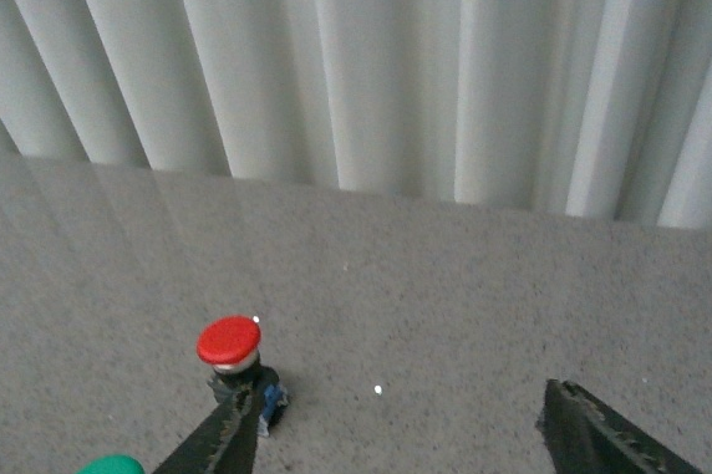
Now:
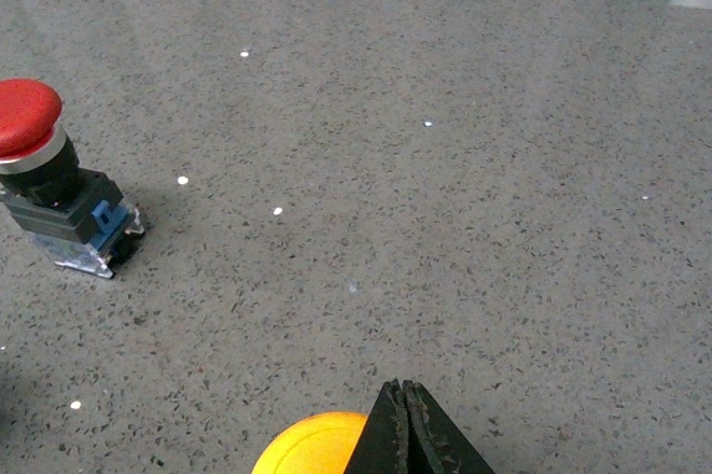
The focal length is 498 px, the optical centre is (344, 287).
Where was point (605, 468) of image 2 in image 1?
out of view
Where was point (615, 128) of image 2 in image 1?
[619, 325]
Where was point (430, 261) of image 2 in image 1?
[488, 428]
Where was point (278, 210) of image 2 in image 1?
[378, 388]
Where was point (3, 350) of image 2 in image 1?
out of view
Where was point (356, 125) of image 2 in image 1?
[429, 323]
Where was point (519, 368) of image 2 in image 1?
out of view
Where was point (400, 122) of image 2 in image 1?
[460, 321]
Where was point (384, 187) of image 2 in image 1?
[451, 371]
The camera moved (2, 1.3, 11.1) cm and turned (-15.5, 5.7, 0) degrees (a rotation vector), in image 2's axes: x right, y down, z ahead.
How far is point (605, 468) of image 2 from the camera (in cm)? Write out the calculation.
Same point in image 1: out of view, so can't triangulate
Depth ~ 16.6 cm
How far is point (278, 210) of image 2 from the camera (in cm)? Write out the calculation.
Same point in image 1: (378, 388)
Lens distortion: small
Without the rotation = (378, 388) rotated by (15.5, -5.7, 0) degrees = (328, 252)
Parallax in x = 328 - 278 = 50 px
Pixels from centre = 328 - 344 = -16 px
Depth = (focal length * move right - pixels from centre * move ahead) / parallax = (498 * 2 - (-16) * 11.1) / 50 = (996 - (-177.6)) / 50 = 1173.6 / 50 = 23.5 cm
